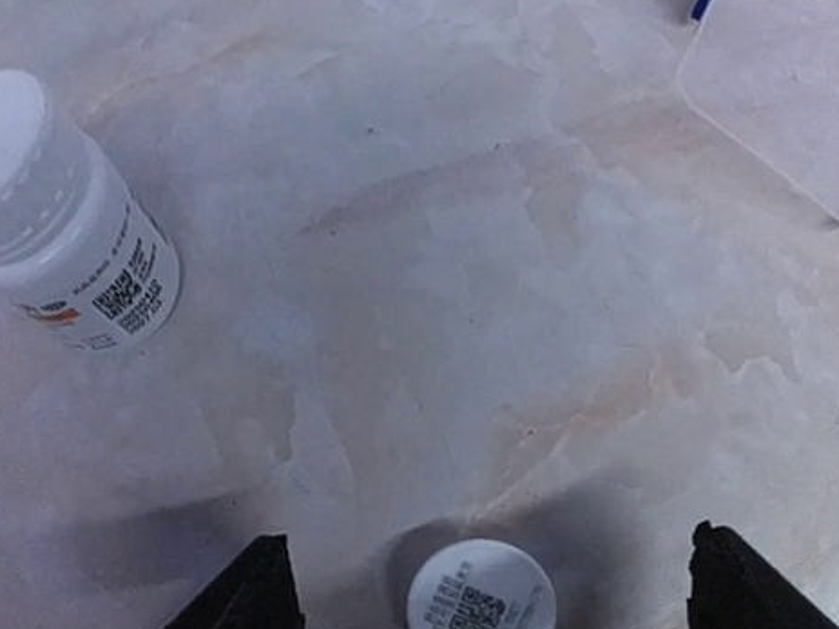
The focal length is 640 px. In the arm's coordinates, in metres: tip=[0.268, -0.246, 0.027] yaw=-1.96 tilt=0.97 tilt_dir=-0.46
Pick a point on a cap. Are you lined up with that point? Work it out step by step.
Cap: at (481, 608)
Spot straight below the gripper: (489, 567)
Gap right in the picture: about -0.001 m
Gap up in the picture: about -0.007 m
Picture right, in the arm's axes = (cos(yaw), sin(yaw)) = (cos(-1.96), sin(-1.96)) = (-0.379, -0.925)
Picture up, in the arm's axes = (-sin(yaw), cos(yaw)) = (0.925, -0.379)
Move = gap right * picture right + gap up * picture up = -0.001 * (-0.379, -0.925) + (-0.007) * (0.925, -0.379) = (-0.006, 0.004) m
Goal = tip + move = (0.268, -0.246) + (-0.006, 0.004) = (0.262, -0.242) m
Distance to move = sqrt((-0.006)^2 + 0.004^2) = 0.007 m
Lined up (within 0.02 m)? 0.007 < 0.02, so yes
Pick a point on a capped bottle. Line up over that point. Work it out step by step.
Capped bottle: at (40, 231)
Spot straight below the gripper: (489, 567)
Gap right in the picture: about -0.073 m
Gap up in the picture: about 0.043 m
Picture right, in the arm's axes = (cos(yaw), sin(yaw)) = (cos(-1.96), sin(-1.96)) = (-0.379, -0.925)
Picture up, in the arm's axes = (-sin(yaw), cos(yaw)) = (0.925, -0.379)
Move = gap right * picture right + gap up * picture up = -0.073 * (-0.379, -0.925) + 0.043 * (0.925, -0.379) = (0.067, 0.051) m
Goal = tip + move = (0.268, -0.246) + (0.067, 0.051) = (0.335, -0.195) m
Distance to move = sqrt(0.067^2 + 0.051^2) = 0.084 m
Already lined up (within 0.02 m)? 0.084 >= 0.02, so no
